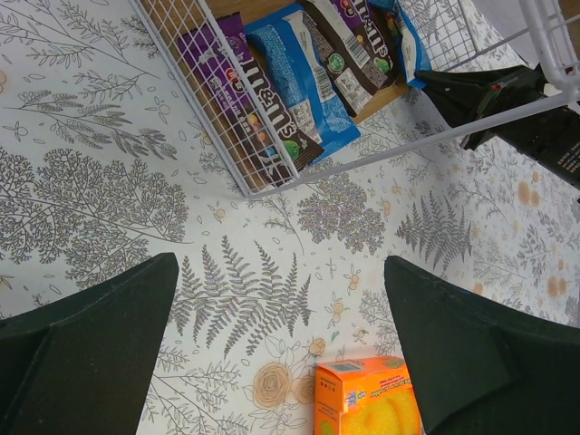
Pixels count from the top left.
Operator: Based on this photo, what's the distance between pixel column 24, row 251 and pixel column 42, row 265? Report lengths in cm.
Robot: 1.4 centimeters
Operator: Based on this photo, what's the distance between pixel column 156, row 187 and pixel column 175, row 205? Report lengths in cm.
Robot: 2.0 centimeters
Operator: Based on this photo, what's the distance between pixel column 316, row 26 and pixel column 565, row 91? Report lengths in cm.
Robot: 26.5 centimeters
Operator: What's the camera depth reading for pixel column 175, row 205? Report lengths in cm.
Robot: 28.1 centimeters
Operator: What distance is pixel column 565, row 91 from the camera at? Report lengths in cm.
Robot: 11.4 centimeters
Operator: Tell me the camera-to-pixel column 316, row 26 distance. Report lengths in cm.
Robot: 33.0 centimeters
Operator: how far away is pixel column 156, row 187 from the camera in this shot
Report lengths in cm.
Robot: 27.5 centimeters
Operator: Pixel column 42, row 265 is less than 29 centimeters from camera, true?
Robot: yes
